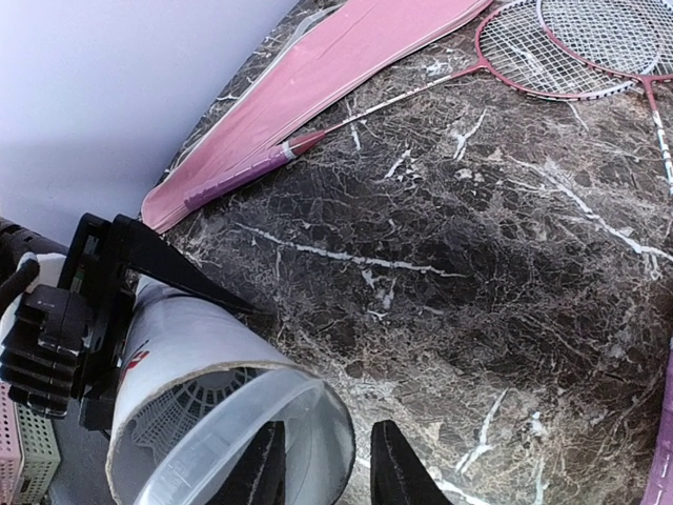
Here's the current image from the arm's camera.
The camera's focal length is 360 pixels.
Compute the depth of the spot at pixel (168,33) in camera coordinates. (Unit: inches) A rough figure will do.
21
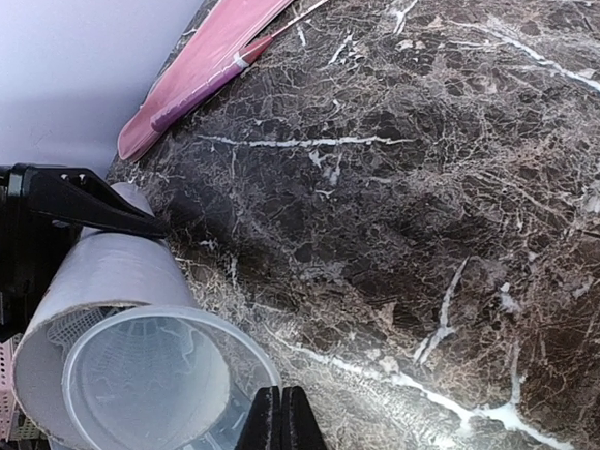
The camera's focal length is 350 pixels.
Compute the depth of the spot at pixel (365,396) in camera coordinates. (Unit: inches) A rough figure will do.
9
